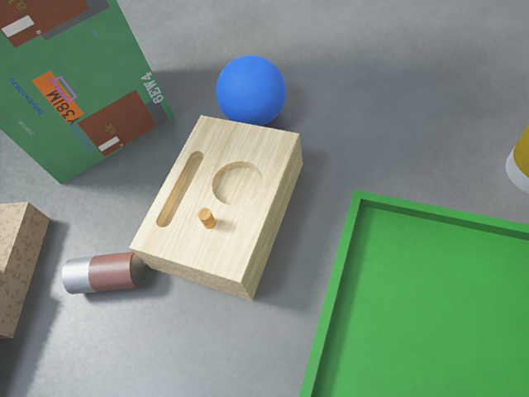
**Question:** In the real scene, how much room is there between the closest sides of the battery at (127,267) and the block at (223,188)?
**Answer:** 4 millimetres

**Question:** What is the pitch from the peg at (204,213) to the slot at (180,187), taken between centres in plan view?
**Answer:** 38 millimetres

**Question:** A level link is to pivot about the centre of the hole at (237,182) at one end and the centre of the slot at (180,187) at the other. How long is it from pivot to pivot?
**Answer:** 41 millimetres

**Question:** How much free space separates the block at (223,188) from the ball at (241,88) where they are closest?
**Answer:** 11 millimetres

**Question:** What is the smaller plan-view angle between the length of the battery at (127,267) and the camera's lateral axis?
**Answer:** 3°

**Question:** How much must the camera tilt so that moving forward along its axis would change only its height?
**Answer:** 31°

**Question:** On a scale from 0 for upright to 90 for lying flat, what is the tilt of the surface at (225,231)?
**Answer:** 90°

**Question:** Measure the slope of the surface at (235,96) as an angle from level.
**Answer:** 52°

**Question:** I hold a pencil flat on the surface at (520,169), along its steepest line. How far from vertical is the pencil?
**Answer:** 1°

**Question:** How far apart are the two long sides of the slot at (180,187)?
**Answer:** 11 millimetres

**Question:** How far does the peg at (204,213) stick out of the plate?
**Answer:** 14 millimetres

